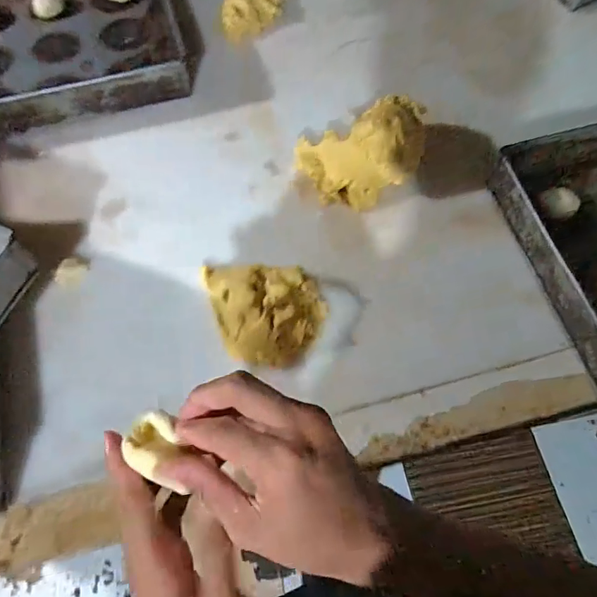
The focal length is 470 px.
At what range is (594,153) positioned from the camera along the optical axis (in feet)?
2.171

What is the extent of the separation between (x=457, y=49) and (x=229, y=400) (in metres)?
0.891

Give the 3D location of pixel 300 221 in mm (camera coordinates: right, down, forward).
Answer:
(2, -113, 690)

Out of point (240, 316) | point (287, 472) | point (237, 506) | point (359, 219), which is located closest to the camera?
point (287, 472)

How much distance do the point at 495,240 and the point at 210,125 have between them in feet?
1.496

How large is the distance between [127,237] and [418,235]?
1.395 ft

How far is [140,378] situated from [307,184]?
0.360 meters

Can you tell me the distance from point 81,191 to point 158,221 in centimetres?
12.8

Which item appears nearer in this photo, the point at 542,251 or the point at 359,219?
the point at 542,251

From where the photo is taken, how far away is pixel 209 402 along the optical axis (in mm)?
264

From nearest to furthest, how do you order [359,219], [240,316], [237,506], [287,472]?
[287,472]
[237,506]
[240,316]
[359,219]

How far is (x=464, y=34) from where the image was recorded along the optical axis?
0.881 meters

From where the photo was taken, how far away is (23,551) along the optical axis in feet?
1.579

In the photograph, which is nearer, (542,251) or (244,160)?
(542,251)

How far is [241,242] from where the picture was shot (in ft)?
2.255

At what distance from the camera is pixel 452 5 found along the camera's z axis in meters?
0.894

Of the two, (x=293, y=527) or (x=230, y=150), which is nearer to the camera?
(x=293, y=527)

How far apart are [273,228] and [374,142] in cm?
18.4

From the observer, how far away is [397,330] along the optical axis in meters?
0.703

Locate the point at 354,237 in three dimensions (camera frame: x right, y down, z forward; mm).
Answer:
(82, -90, 691)

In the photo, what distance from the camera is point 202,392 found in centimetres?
26.9

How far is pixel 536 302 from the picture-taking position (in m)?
0.630

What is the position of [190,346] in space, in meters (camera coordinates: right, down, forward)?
(-0.153, 0.068, 0.658)
